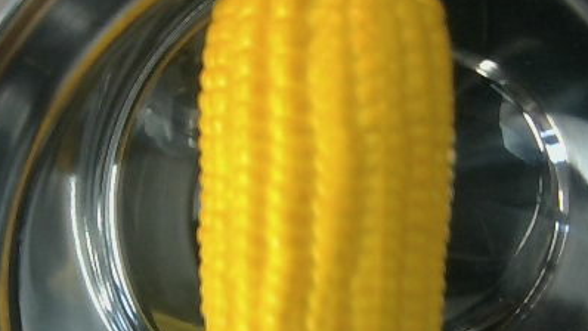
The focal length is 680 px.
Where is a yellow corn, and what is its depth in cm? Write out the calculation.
Position in the image: (327, 99)
Endpoints: (201, 259), (443, 262)
Size in pixels = sqrt((443 - 201)^2 + (262 - 259)^2) = 242 px
Physical size: about 5.1 cm
Distance = focal length * physical size / size in pixels = 680 * 5.1 / 242 = 14.3 cm
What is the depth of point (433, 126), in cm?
13.8
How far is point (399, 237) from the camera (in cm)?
13.5
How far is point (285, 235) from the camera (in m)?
0.13
